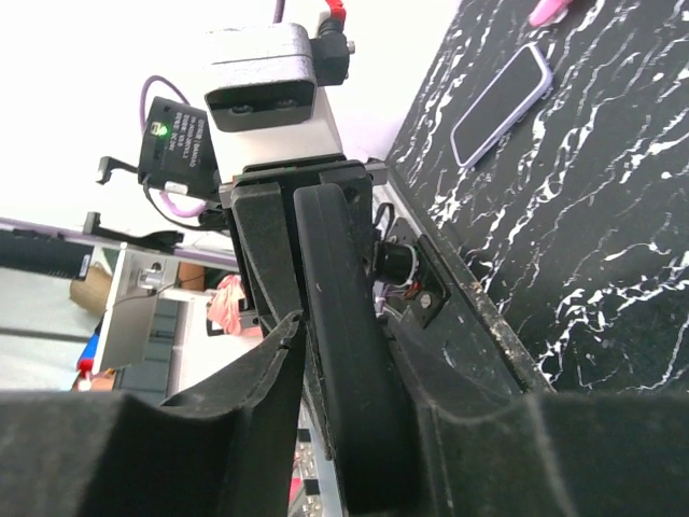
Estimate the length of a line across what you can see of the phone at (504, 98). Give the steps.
Physical span ≈ 15.6 cm
Opposite edges: (453, 150), (544, 59)
Span in pixels = √((544 − 453)² + (150 − 59)²) = 129 px
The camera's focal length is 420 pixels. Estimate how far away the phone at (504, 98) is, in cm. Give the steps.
Distance = focal length × physical span ÷ span in pixels = 420 × 15.6 ÷ 129 = 50.8 cm
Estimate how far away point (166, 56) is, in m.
0.670
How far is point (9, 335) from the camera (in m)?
2.727
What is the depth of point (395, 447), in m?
0.078
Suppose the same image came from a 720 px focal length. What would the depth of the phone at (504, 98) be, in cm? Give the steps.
Distance = focal length × physical span ÷ span in pixels = 720 × 15.6 ÷ 129 = 87.1 cm
